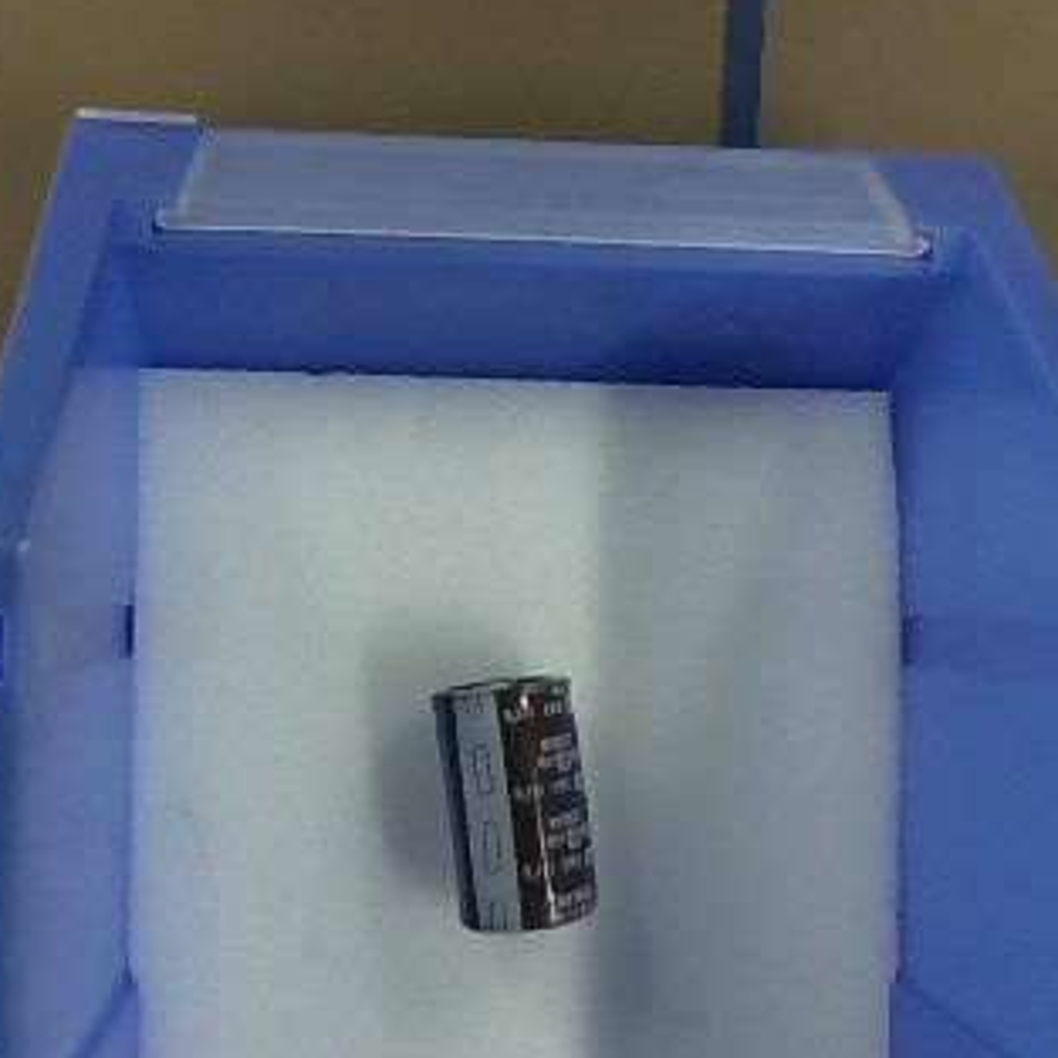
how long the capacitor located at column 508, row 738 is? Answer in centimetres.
roughly 5.3 centimetres
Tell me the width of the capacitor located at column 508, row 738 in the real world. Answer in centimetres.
roughly 2.9 centimetres
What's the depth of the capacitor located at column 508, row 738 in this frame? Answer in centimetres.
roughly 33.1 centimetres
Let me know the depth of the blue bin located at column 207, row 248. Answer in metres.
roughly 0.319 metres
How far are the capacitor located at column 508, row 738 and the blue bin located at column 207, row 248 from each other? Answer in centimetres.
roughly 11.9 centimetres
